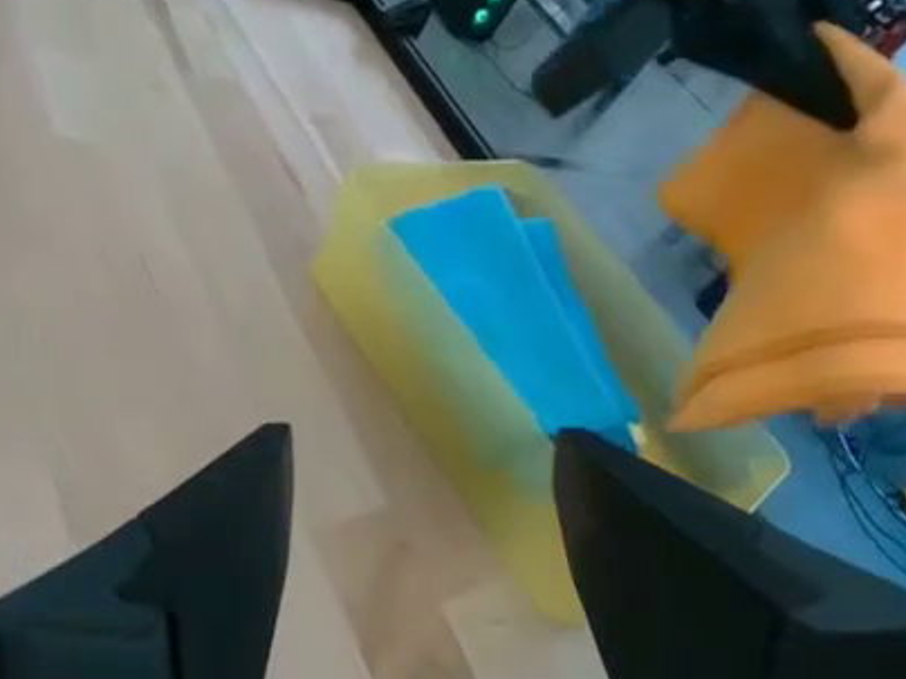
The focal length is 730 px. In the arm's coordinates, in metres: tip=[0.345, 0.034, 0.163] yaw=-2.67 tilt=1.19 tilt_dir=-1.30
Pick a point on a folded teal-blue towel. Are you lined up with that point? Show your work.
Folded teal-blue towel: at (516, 312)
Spot straight below the gripper: below the image
Error right in the image ≈ 0.136 m
Error up in the image ≈ 0.214 m
Image right, in the arm's axes = (cos(yaw), sin(yaw)) = (cos(-2.67), sin(-2.67)) = (-0.891, -0.454)
Image up, in the arm's axes = (-sin(yaw), cos(yaw)) = (0.454, -0.891)
Move = error right × image right + error up × image up = 0.136 × (-0.891, -0.454) + 0.214 × (0.454, -0.891) = (-0.024, -0.252) m
New position = tip + move = (0.345, 0.034) + (-0.024, -0.252) = (0.321, -0.218) m
Distance to move = √((-0.024)² + (-0.252)²) = 0.253 m
Lined up (within 0.02 m)? 0.253 ≥ 0.02, so no
